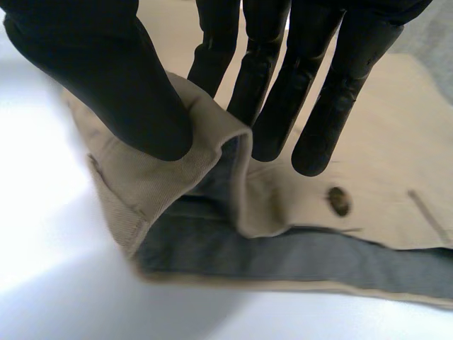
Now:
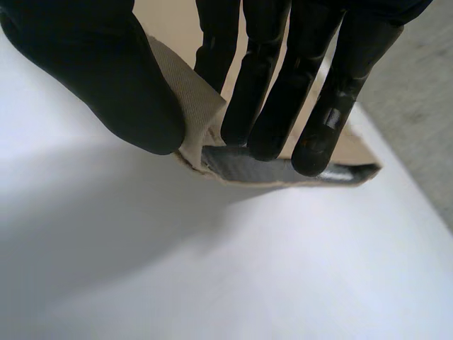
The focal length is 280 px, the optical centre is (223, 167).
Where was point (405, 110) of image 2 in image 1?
out of view
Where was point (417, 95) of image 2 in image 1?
out of view
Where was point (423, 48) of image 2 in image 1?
out of view
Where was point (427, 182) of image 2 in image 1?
out of view
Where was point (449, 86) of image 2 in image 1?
out of view
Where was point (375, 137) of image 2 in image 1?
out of view
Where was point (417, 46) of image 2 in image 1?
out of view
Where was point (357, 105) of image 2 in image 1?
[447, 93]
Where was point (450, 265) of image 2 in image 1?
out of view
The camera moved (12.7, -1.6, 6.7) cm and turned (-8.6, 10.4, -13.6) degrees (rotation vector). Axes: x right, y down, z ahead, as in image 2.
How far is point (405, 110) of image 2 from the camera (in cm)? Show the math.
Match in image 1: out of view, so can't triangulate
Depth by eye ≈ 57.1 cm
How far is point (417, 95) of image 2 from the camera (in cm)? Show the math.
Match in image 1: out of view, so can't triangulate
Depth by eye ≈ 55.4 cm
